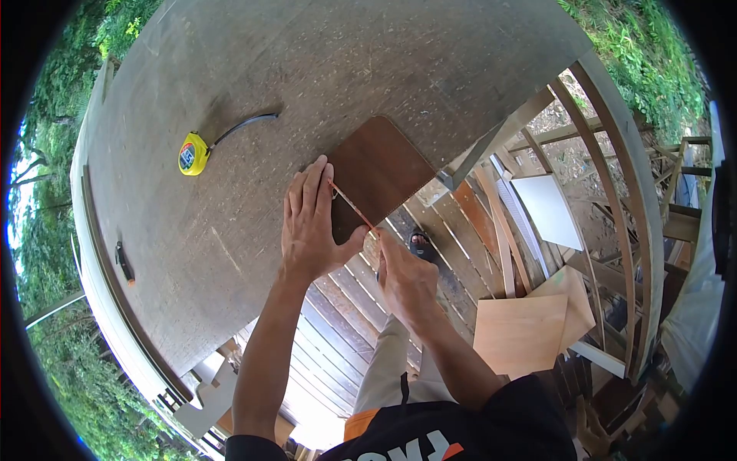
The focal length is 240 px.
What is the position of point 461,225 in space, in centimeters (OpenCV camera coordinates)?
(44.7, 2.6, 110.4)

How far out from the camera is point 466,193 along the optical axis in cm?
107.5

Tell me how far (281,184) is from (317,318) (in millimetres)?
1142

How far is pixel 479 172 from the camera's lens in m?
1.058

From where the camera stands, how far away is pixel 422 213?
1112 mm

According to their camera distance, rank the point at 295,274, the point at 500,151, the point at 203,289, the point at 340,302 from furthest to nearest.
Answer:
the point at 340,302 → the point at 500,151 → the point at 203,289 → the point at 295,274

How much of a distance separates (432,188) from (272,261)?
37.7 cm

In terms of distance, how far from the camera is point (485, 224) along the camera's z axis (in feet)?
3.550

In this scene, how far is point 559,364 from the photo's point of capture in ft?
3.551

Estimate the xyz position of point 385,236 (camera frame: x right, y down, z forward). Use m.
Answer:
(0.019, 0.021, 0.306)

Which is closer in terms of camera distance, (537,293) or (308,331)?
(537,293)

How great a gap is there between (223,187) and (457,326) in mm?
1263

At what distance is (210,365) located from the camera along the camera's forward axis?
1153mm

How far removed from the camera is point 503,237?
1.058 metres

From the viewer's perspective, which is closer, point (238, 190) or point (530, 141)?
point (238, 190)

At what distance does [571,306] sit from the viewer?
36.17 inches

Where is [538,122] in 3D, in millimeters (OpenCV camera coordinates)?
(3194, -1879, 3395)

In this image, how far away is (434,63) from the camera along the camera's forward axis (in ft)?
0.887

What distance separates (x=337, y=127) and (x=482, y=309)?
1218mm

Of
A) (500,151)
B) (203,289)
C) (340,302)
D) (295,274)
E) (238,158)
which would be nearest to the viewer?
(295,274)

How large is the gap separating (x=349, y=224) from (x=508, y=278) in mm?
1121

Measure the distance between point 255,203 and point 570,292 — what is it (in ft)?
4.982
